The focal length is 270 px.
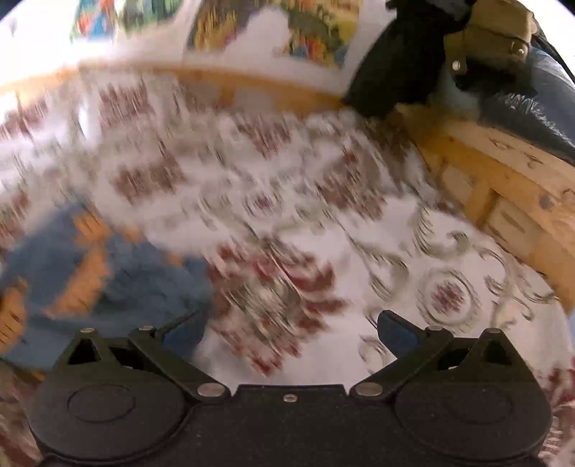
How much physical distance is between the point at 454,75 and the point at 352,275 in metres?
0.419

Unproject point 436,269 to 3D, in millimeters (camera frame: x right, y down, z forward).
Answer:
(168, 26, 279)

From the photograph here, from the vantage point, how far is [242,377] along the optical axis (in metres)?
0.179

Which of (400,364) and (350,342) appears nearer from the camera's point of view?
(400,364)

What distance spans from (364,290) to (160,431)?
0.891ft

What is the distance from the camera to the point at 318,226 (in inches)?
14.64

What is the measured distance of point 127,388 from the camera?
0.160 feet

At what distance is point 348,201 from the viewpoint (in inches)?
17.49

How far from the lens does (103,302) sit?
0.166 m

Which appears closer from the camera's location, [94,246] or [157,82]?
[94,246]

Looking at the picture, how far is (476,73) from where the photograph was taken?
1.001ft

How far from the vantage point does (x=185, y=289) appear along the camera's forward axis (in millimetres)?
189

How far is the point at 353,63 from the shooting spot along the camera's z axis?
750 mm

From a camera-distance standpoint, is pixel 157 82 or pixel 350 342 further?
pixel 157 82

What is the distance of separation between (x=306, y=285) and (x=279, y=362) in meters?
0.098

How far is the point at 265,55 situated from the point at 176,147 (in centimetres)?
50.6

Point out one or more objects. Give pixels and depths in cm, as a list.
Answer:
- pants (107,272): 17.7 cm

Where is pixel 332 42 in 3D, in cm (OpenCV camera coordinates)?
(14.0, -68.8, 70.3)
